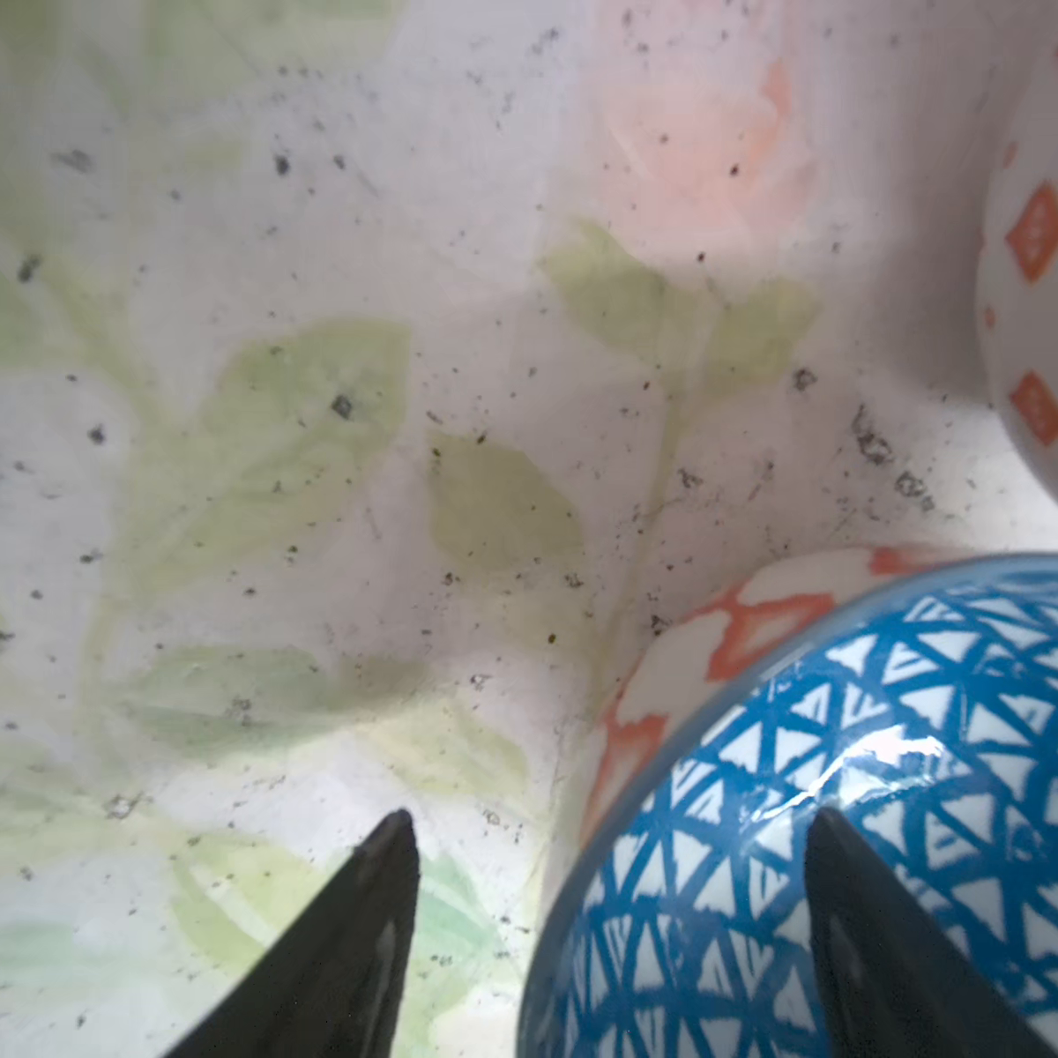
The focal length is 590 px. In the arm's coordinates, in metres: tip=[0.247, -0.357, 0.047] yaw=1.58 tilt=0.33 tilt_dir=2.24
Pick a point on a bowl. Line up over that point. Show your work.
Bowl: pixel (986, 703)
Spot straight below the gripper: (567, 719)
Offset right in the image ≈ 0.084 m
Offset up in the image ≈ 0.005 m
Image right, in the arm's axes = (cos(yaw), sin(yaw)) = (cos(1.58), sin(1.58)) = (-0.009, 1.000)
Image up, in the arm's axes = (-sin(yaw), cos(yaw)) = (-1.000, -0.009)
Move = offset right × image right + offset up × image up = 0.084 × (-0.009, 1.000) + 0.005 × (-1.000, -0.009) = (-0.006, 0.084) m
Goal = tip + move = (0.247, -0.357) + (-0.006, 0.084) = (0.241, -0.273) m
Distance to move = √((-0.006)² + 0.084²) = 0.084 m
Already lined up (within 0.02 m)? 0.084 ≥ 0.02, so no
